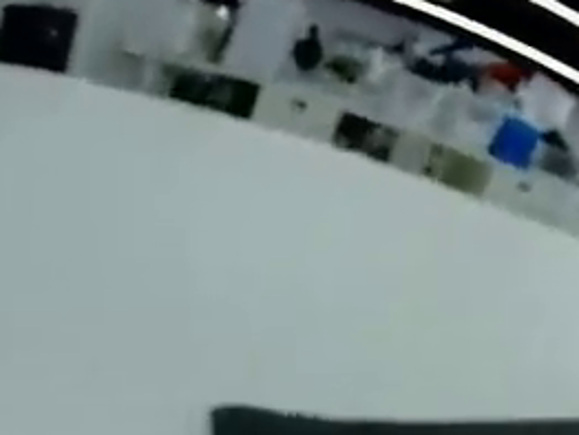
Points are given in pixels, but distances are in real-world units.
The distance separating the spot at pixel (38, 252) and the spot at pixel (356, 400) is roughly 8.8 in.
The spot at pixel (58, 246) appears at a camera distance of 11.7 in.
The spot at pixel (482, 347) and the spot at pixel (142, 38) differ in depth, and the closer of them is the spot at pixel (482, 347).
The camera sees the spot at pixel (38, 252) at a depth of 11.0 in.
In this image, the depth of the spot at pixel (458, 378) is roughly 10.5 in.
From where the picture was taken, the spot at pixel (372, 274) is about 15.6 in away.
